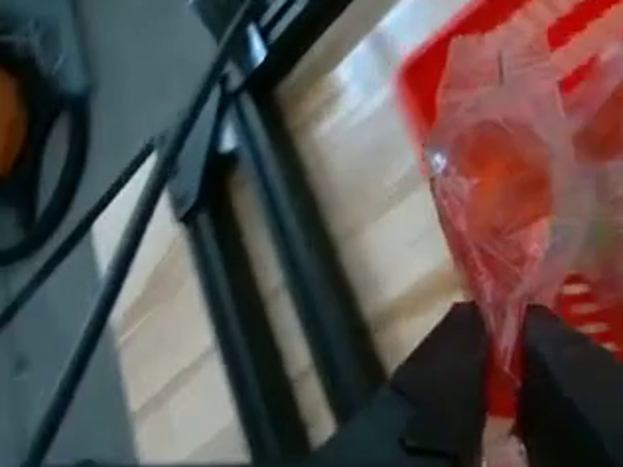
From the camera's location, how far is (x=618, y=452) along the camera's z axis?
56 millimetres

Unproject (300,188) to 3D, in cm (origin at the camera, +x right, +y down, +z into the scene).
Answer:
(-0.4, -2.1, 30.7)

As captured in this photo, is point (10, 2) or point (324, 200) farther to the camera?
point (10, 2)

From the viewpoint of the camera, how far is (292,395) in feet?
0.97

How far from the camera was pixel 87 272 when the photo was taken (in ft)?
7.35

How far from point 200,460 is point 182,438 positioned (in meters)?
0.02

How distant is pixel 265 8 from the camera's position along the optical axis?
1.086ft

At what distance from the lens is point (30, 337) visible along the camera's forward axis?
97.83 inches

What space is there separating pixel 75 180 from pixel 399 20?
2340mm

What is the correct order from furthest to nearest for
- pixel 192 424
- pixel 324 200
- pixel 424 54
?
1. pixel 192 424
2. pixel 324 200
3. pixel 424 54

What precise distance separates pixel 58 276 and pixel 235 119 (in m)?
2.22

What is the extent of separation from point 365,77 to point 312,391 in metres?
0.14

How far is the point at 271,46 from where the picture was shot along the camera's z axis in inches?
12.71

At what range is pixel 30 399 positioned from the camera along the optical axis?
2.42 metres

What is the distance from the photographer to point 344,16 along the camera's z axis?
315 millimetres

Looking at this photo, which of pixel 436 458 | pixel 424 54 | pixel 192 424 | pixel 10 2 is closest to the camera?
pixel 436 458

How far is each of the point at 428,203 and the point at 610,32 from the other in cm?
10.6

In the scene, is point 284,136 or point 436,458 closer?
point 436,458

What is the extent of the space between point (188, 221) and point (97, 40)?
2.36 meters

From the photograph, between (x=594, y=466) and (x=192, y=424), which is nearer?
(x=594, y=466)

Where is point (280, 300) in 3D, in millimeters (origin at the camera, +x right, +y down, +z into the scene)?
(-13, 32, 314)

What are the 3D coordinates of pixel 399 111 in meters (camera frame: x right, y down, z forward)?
(0.039, -0.054, 0.281)

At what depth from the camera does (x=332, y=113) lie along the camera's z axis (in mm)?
313
